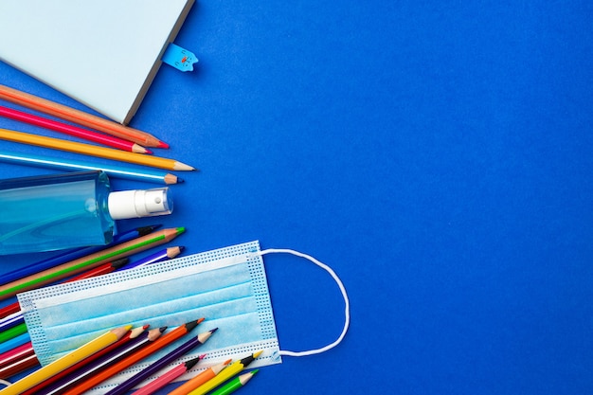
Distance (the colored pencil located at column 156, row 257, the point at column 71, row 331) - 0.082 m
sensor-to-white pump cap located at column 139, row 203 distance - 0.509 m
the point at column 15, row 322 distance from viewpoint - 0.531 m
the white elastic ear loop located at column 341, row 290 camera range - 0.539 m
the colored pencil located at column 156, row 257 camera range - 0.530 m
the white pump cap located at column 139, row 203 ↔ the white elastic ear loop located at column 341, row 290 distance - 0.154 m
